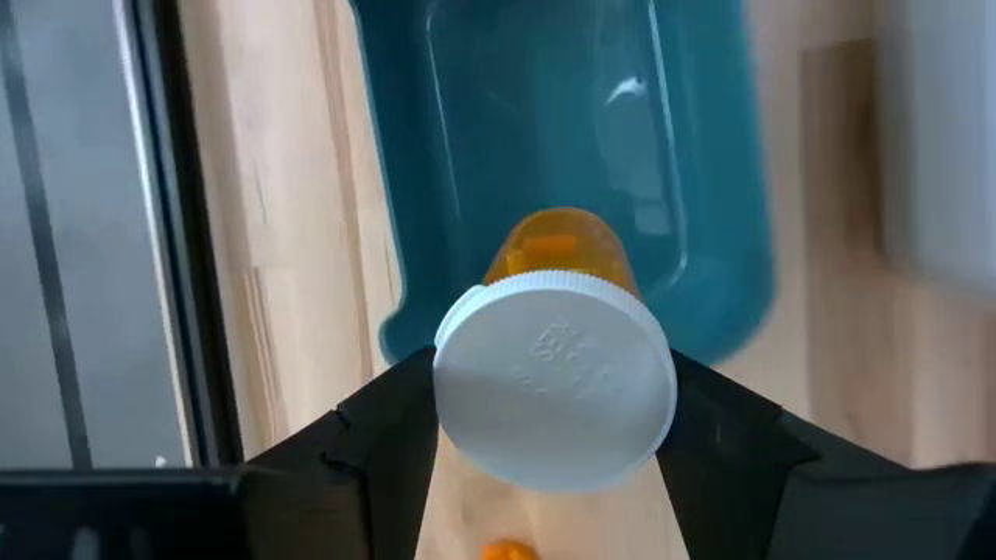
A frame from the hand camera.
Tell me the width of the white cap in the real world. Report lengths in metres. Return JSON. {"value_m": 0.042}
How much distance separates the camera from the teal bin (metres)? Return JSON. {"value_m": 0.242}
